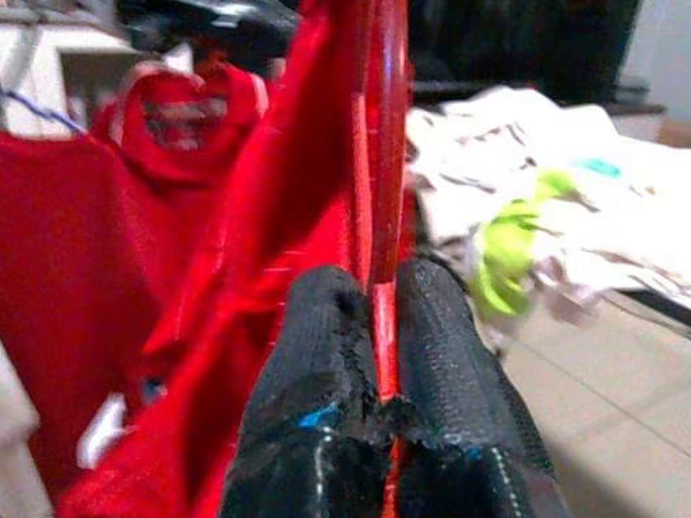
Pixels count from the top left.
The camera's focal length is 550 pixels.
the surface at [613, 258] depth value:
530 mm
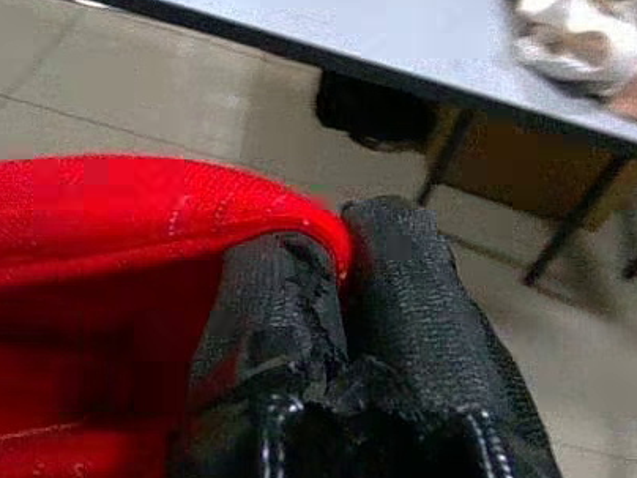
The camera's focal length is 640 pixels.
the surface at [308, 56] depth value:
439 mm
